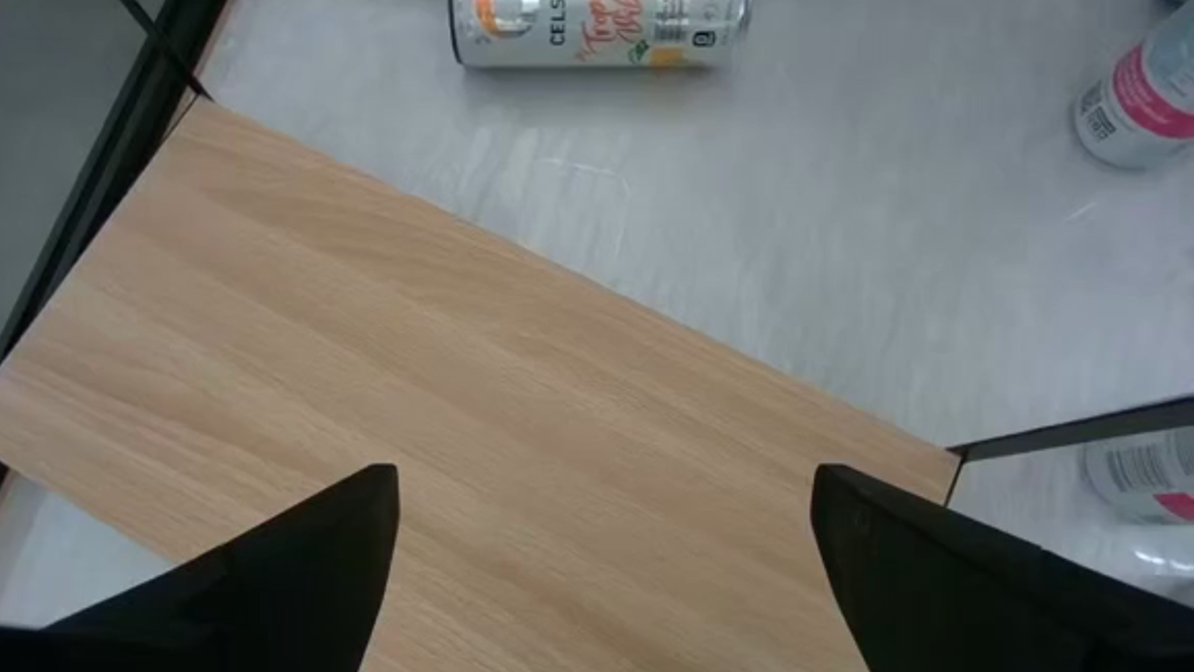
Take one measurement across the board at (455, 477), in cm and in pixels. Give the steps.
True size ≈ 19.0 cm
Edge pixels: (364, 670), (556, 267)
Size in pixels = √((556 − 364)² + (670 − 267)²) = 446 px
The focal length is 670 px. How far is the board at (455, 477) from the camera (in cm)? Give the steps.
Distance from the camera = focal length × true size ÷ size in pixels = 670 × 19.0 ÷ 446 = 28.5 cm
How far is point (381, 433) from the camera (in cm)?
29.1
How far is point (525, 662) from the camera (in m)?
0.266
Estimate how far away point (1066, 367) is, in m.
0.343
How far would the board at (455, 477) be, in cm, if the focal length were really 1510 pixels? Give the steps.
Distance from the camera = focal length × true size ÷ size in pixels = 1510 × 19.0 ÷ 446 = 64.3 cm
